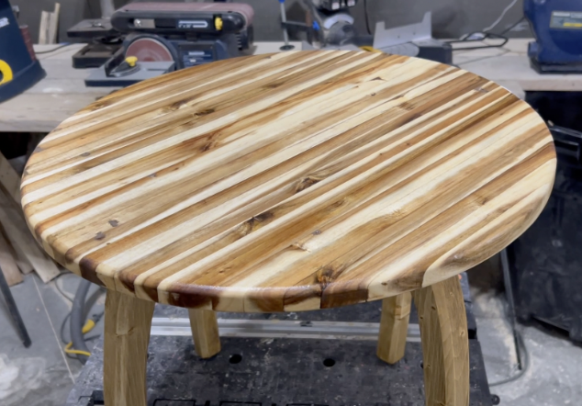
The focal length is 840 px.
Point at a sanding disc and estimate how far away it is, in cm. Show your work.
Location: (149, 50)
Endpoints: (128, 47), (171, 54)
Size in the image = √((171 - 128)² + (54 - 47)²) = 44 px
Real size ≈ 9.8 cm
Distance from the camera = focal length · real size / size in the image = 840 · 9.8 / 44 = 187.1 cm
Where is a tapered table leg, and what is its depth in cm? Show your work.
Location: (394, 327)
Endpoints: (388, 363), (401, 293)
Size in the image = √((401 - 388)² + (363 - 293)²) = 71 px
Real size ≈ 12.6 cm
Distance from the camera = focal length · real size / size in the image = 840 · 12.6 / 71 = 149.1 cm
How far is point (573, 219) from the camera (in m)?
1.757
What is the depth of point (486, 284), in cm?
203.3
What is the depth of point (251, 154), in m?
1.252
